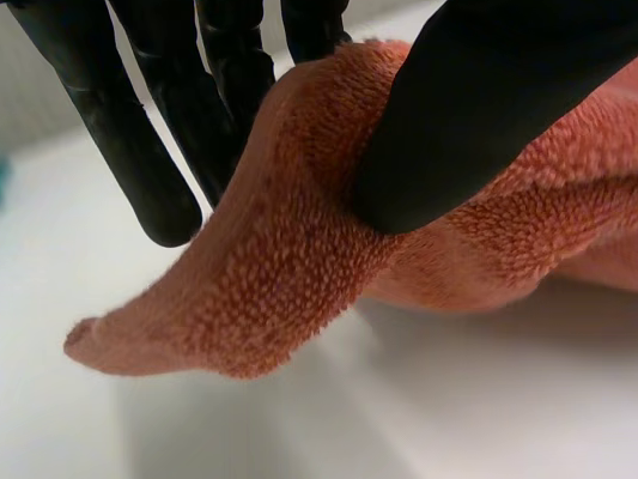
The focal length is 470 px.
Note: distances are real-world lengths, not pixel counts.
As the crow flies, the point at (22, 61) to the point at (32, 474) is 54.2 cm.
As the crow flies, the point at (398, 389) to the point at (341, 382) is 2.5 cm.
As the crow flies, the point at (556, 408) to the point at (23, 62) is 66.1 cm.
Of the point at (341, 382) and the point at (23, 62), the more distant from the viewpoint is the point at (23, 62).
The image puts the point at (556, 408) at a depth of 18.7 cm.
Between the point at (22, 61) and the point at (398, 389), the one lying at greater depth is the point at (22, 61).
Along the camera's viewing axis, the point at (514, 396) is 19.4 cm out.
